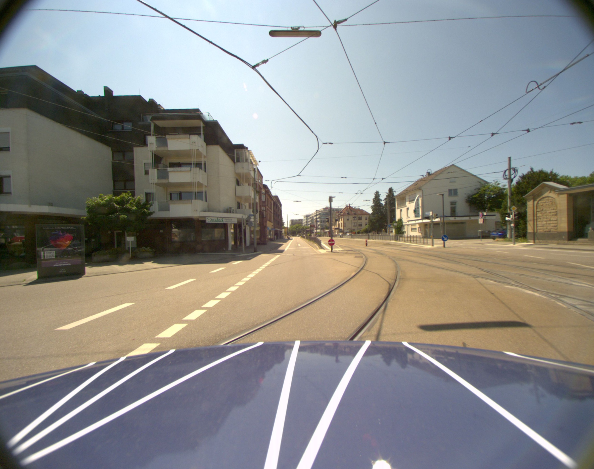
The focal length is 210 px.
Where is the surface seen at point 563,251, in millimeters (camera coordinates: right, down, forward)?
(15583, 863, 12253)

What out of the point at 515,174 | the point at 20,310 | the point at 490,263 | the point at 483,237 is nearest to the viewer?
the point at 20,310

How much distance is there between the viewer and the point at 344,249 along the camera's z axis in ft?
61.9

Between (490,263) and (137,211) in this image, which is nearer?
(490,263)

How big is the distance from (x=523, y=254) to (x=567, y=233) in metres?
11.3

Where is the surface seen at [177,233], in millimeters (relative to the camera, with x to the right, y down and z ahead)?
(-11409, -333, 19634)

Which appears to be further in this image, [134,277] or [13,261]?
[13,261]

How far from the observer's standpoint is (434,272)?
776cm

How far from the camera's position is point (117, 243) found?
19.5 meters

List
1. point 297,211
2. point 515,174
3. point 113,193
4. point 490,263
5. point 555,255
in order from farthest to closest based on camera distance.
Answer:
point 297,211 > point 515,174 > point 113,193 > point 555,255 > point 490,263

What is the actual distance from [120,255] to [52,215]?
15.0 ft

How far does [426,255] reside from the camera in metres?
12.7

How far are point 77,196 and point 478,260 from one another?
2702 centimetres

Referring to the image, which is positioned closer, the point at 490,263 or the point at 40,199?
the point at 490,263

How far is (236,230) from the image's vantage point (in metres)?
24.6

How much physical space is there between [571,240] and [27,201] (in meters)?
39.3

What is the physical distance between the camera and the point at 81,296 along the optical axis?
652cm

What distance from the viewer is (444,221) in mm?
40052

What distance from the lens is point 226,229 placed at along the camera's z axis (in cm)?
2133

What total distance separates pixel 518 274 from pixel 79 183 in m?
26.9

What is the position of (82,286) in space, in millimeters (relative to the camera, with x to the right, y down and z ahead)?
(-8226, 1907, 7969)

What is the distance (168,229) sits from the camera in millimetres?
19442

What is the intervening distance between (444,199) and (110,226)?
1918 inches
